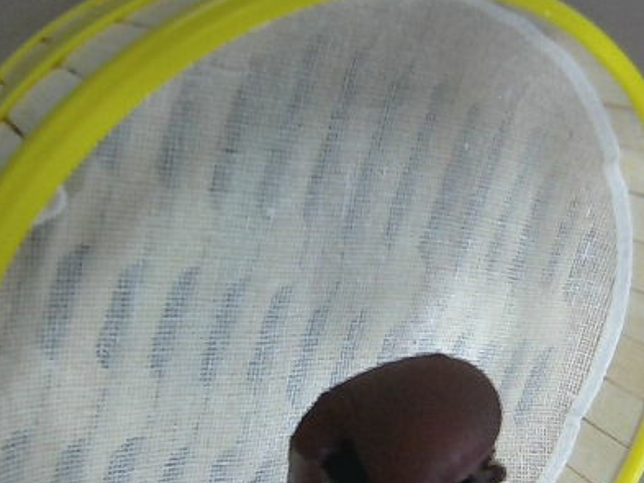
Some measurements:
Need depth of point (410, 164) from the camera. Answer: 23.0 cm
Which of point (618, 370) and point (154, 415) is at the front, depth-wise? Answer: Point (154, 415)
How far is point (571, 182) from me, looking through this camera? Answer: 24.8 cm
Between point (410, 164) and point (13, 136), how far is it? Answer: 11.4 cm
